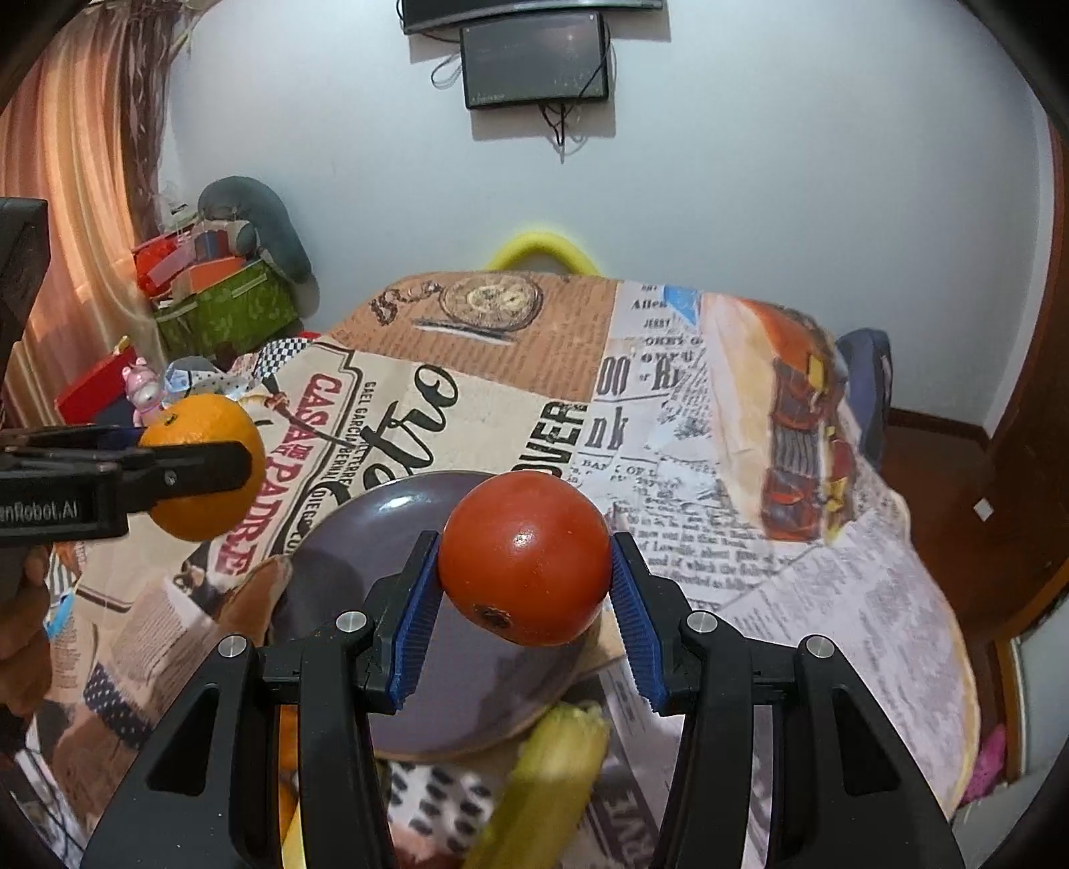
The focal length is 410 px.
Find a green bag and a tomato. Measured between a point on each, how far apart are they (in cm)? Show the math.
Green bag: pixel (239, 312), depth ≈ 116.0 cm
Tomato: pixel (525, 556), depth ≈ 9.5 cm
Difference in the image plane ≈ 111.5 cm
Depth difference = 116.0 − 9.5 = 106.5 cm
Distance = √(difference in the image plane² + depth difference²) = √(111.5² + 106.5²) = 154.2 cm
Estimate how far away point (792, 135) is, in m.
0.729
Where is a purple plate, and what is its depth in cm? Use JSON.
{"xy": [484, 686], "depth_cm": 18.1}
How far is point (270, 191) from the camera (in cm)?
108.5
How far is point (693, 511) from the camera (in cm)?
27.9
